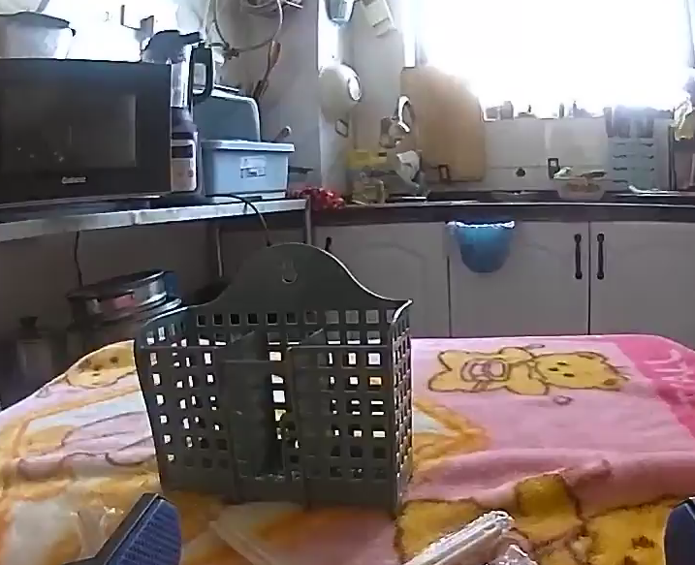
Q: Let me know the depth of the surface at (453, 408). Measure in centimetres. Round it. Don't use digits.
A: fifty-two centimetres
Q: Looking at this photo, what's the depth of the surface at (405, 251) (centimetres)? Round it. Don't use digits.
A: one hundred seventy-seven centimetres
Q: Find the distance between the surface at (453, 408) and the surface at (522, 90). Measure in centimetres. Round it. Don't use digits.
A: one hundred ninety-six centimetres
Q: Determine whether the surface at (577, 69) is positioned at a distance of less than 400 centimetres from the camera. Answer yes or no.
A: yes
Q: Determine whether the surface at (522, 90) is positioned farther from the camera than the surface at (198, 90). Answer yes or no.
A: yes
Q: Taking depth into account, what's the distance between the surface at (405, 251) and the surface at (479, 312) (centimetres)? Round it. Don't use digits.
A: twenty-eight centimetres
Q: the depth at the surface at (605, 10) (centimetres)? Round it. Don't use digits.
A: two hundred two centimetres
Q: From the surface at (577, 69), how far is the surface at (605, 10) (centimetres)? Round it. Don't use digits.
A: twenty-nine centimetres
